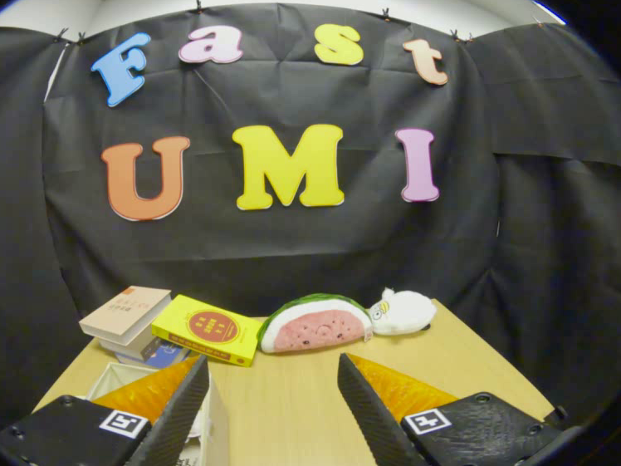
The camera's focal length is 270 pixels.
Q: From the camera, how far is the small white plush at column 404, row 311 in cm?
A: 66.2 cm
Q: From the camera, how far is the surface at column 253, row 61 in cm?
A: 71.9 cm
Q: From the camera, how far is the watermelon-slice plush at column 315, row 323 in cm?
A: 61.1 cm
